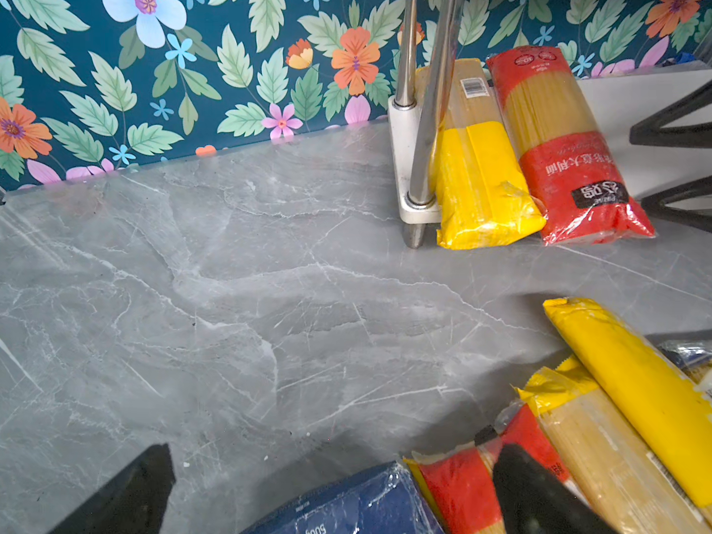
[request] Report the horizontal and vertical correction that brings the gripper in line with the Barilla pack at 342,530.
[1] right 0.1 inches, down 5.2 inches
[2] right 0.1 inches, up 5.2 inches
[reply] [1] right 0.1 inches, down 5.2 inches
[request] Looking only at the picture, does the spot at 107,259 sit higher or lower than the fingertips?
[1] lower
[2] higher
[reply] [2] higher
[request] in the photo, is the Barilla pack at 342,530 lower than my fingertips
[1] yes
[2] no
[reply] [1] yes
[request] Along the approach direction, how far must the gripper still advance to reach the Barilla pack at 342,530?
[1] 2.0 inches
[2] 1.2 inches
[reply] [1] 2.0 inches
